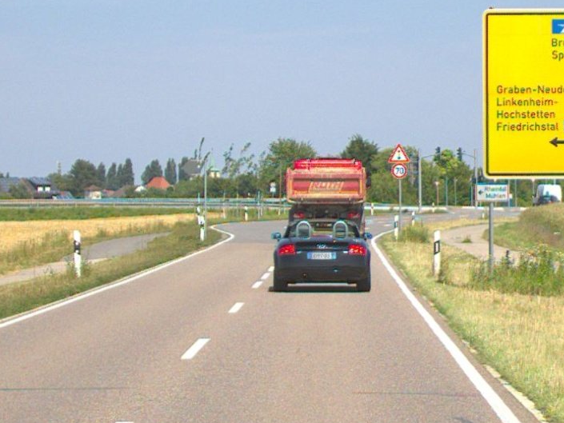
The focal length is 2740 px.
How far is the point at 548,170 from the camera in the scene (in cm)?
4919

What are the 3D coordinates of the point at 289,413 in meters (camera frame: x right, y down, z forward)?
(0.05, 1.47, 20.01)

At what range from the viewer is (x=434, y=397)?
2189cm

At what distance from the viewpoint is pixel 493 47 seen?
49.0m

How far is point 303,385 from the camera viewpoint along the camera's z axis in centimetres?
2340

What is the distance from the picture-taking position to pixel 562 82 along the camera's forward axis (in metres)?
49.2

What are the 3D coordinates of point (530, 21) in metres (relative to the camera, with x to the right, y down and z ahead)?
(4.46, -3.40, 49.19)

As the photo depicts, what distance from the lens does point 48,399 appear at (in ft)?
71.9

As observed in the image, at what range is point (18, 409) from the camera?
822 inches

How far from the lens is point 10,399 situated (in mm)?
21826

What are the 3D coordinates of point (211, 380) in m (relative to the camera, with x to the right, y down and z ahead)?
(-0.62, 1.47, 23.96)

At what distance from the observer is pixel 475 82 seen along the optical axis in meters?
49.2

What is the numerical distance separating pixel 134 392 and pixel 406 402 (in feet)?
8.12
